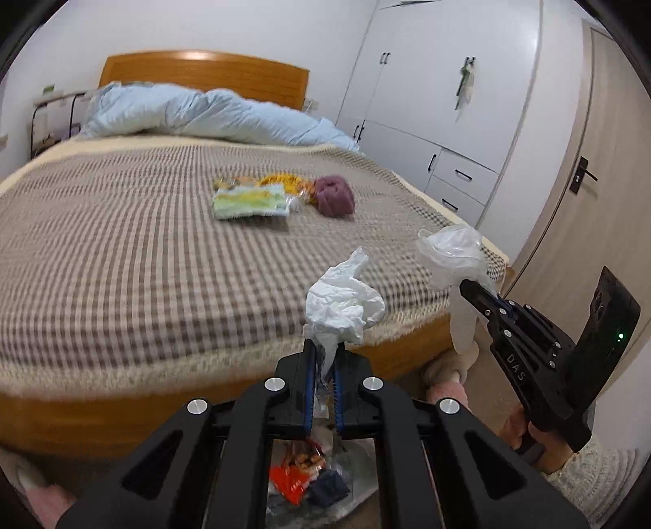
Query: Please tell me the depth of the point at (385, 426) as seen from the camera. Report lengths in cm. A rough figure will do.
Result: 6
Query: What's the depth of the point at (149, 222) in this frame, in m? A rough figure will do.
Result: 0.27
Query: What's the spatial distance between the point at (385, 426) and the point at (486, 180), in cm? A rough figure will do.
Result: 145
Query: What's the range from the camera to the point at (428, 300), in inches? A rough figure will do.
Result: 14
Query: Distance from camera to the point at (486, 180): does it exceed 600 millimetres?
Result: Yep
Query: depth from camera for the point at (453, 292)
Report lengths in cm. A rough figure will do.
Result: 20
